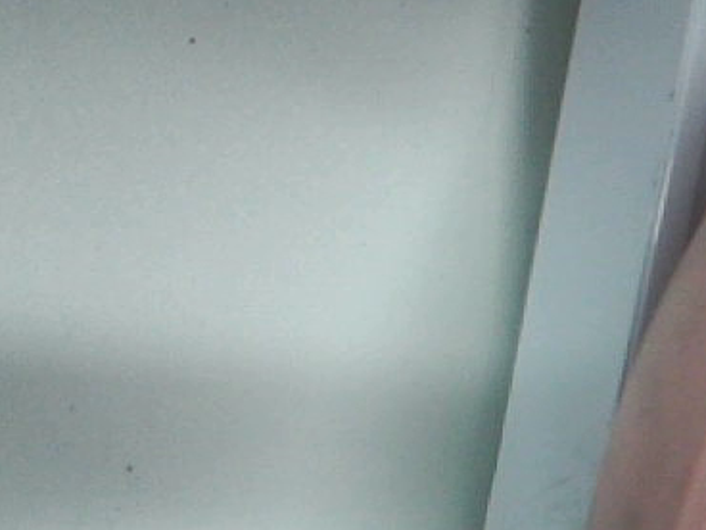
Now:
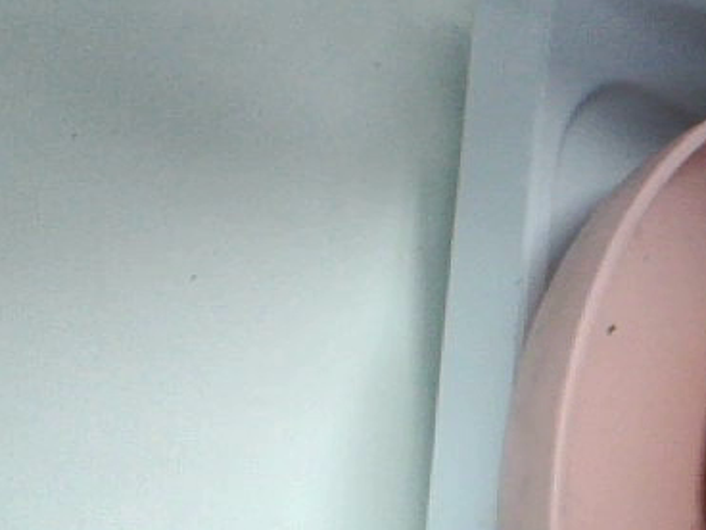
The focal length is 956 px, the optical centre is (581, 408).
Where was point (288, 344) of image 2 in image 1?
[322, 166]
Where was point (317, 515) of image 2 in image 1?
[348, 411]
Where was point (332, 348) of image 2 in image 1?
[387, 178]
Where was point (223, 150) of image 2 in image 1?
out of view
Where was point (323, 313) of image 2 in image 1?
[376, 125]
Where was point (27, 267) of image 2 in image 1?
out of view
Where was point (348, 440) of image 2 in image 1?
[399, 311]
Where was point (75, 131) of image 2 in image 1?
out of view
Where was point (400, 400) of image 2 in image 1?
[476, 260]
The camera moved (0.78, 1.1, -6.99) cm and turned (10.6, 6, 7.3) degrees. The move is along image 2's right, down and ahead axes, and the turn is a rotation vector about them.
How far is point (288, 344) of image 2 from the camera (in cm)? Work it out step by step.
Match in image 1: (322, 166)
Lens distortion: small
Corrected for the turn = (322, 166) rotated by (-10.6, -6, -7.3) degrees = (201, 383)
Shift in x = 201 − 288 = -87 px
Pixels from centre = 201 − 581 = -380 px
Depth = (focal length × move right − pixels from centre × move ahead) / shift = (956 × 0.78 − (-380) × (-6.99)) / (-87) = (745.68 − 2656.2) / (-87) = -1910.52 / (-87) = 22.0 cm
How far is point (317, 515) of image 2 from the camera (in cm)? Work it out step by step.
Match in image 1: (348, 411)
Lens distortion: small
Corrected for the turn = (348, 411) rotated by (-10.6, -6, -7.3) degrees = (247, 631)
Shift in y = 631 − 515 = 116 px
Pixels from centre = 631 − 408 = 223 px
Depth = (focal length × move down − pixels from centre × move ahead) / shift = (956 × 1.1 − 223 × (-6.99)) / 116 = (1051.6 − (-1558.77)) / 116 = 2610.37 / 116 = 22.5 cm
